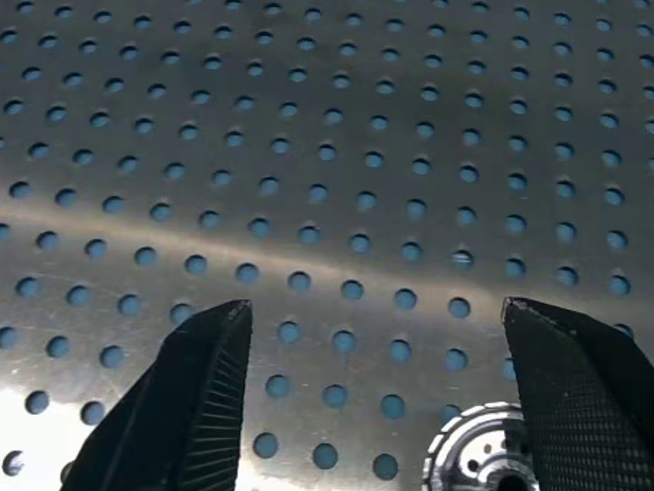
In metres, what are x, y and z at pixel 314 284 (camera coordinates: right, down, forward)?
(-0.004, 0.012, 0.182)

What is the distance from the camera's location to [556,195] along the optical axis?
0.20 meters

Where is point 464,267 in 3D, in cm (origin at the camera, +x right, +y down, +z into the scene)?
(4.5, 0.7, 18.9)

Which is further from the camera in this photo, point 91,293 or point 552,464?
point 91,293

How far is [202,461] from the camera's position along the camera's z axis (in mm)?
69

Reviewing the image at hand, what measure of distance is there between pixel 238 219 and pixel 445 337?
7.7 centimetres

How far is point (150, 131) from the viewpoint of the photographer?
0.676 feet

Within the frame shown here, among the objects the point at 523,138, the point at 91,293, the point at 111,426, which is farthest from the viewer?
the point at 523,138

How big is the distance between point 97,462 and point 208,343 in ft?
0.07

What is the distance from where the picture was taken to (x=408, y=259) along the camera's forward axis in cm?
18.8

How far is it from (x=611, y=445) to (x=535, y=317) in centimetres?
2.8

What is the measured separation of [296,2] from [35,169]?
0.12 m

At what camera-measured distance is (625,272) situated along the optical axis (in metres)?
0.19

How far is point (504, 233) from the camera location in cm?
19.5

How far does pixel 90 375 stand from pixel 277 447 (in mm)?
59

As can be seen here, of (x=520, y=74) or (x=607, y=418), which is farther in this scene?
(x=520, y=74)

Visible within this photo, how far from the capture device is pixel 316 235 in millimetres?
192

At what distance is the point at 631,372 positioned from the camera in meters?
0.07

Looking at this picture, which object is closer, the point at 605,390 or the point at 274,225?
the point at 605,390

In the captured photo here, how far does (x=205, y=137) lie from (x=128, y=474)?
16.1 cm

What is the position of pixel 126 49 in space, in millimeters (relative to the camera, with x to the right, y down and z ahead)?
(-80, -78, 226)

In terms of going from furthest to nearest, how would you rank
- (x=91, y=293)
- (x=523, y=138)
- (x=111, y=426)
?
(x=523, y=138), (x=91, y=293), (x=111, y=426)

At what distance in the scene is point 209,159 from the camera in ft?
0.66
